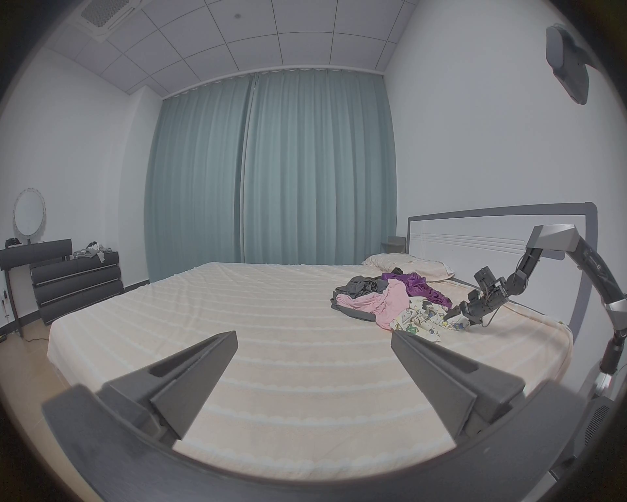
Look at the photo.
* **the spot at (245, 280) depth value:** 40in
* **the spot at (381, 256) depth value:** 56in
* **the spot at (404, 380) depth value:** 11in
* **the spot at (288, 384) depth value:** 11in
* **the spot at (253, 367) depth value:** 13in
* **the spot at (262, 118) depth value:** 65in
